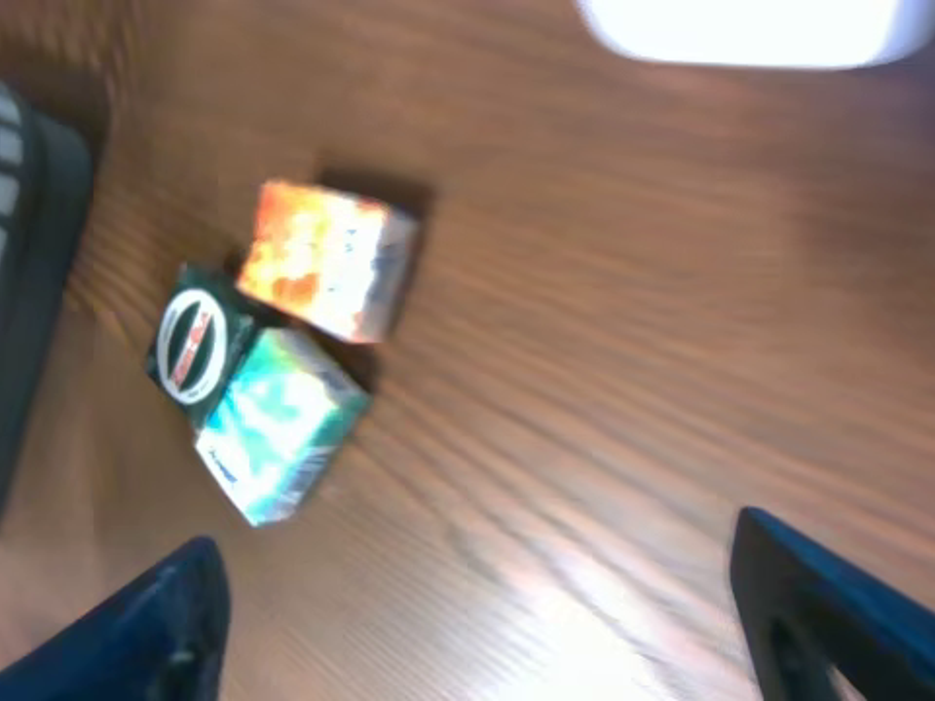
- fingertips to the teal packet at (293, 405) along approach axis (cm): 15.8
- hand lateral shift for the dark green Zam-Buk box at (205, 333) (cm): 12.4 left
- L/R of the teal packet at (293, 405) w.r.t. gripper: left
